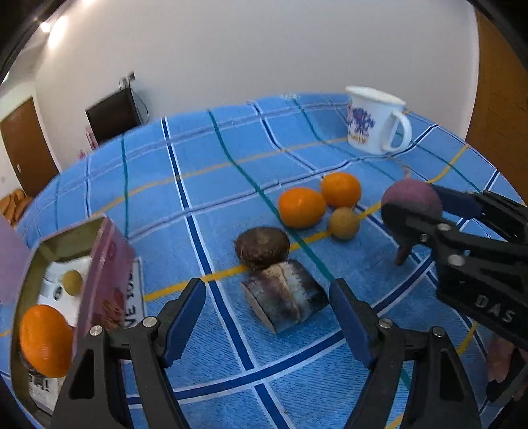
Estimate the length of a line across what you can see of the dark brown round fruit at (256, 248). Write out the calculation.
Physical size ≈ 3.8 cm
Edge pixels: (237, 257), (287, 236)
Size in pixels = sqrt((287 - 237)^2 + (257 - 236)^2) = 54 px
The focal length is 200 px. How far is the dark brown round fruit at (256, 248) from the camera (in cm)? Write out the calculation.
Distance from the camera = focal length * physical size / size in pixels = 200 * 3.8 / 54 = 14.1 cm
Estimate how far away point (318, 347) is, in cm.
10.6
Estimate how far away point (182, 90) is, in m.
1.131
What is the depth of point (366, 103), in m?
0.219
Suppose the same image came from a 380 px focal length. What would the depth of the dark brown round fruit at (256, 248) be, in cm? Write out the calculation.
Distance from the camera = focal length * physical size / size in pixels = 380 * 3.8 / 54 = 26.7 cm
